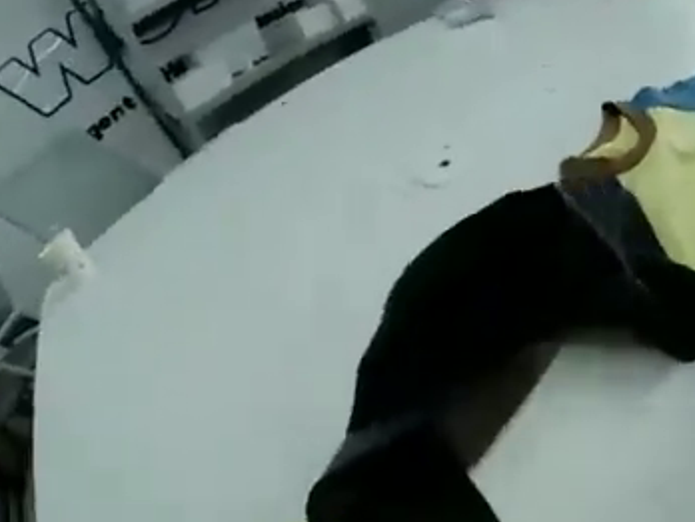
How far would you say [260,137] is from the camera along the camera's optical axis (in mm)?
685

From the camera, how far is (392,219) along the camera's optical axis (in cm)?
33.5

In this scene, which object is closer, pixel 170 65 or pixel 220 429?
pixel 220 429

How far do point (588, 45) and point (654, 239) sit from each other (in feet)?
1.539

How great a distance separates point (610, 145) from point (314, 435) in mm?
306

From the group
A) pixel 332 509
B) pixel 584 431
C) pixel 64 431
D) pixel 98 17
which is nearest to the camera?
pixel 332 509

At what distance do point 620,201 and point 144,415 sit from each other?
365 millimetres

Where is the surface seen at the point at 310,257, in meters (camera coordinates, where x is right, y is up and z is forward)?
(-0.030, 0.003, 0.343)

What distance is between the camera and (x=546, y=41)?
22.08 inches

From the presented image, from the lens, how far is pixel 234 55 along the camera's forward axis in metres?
1.975

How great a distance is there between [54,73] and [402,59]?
2044 mm

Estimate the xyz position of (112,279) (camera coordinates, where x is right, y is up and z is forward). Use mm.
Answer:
(-325, -14, 529)

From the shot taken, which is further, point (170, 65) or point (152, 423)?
point (170, 65)

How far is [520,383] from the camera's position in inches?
6.91

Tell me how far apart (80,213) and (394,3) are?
1.861 metres

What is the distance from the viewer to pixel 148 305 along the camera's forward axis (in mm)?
413

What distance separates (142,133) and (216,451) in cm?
231.9

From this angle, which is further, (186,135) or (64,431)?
(186,135)

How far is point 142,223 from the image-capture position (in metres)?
0.649

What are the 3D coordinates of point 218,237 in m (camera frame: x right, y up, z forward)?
(-0.141, 0.029, 0.454)

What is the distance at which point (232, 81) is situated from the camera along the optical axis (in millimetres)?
1818

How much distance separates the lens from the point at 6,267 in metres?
1.683

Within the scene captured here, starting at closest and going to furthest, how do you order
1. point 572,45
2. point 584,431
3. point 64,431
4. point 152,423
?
point 584,431, point 152,423, point 64,431, point 572,45
